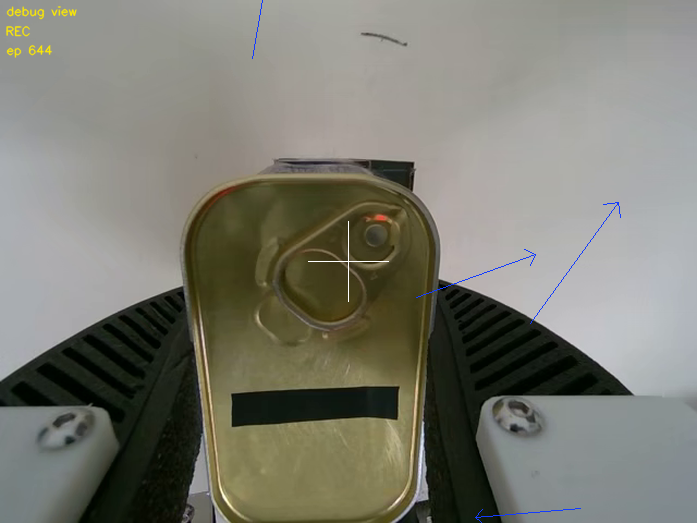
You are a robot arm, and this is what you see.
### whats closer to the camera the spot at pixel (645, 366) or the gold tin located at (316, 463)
The gold tin located at (316, 463).

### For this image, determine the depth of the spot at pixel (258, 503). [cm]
10.5 centimetres.

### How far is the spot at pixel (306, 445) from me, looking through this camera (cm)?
10.4 centimetres.

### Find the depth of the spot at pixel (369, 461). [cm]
10.6 centimetres.

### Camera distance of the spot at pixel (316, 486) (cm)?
10.6 centimetres.

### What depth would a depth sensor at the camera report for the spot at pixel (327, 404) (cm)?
10.3 centimetres.

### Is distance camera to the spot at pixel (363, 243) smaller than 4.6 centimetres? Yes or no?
No.

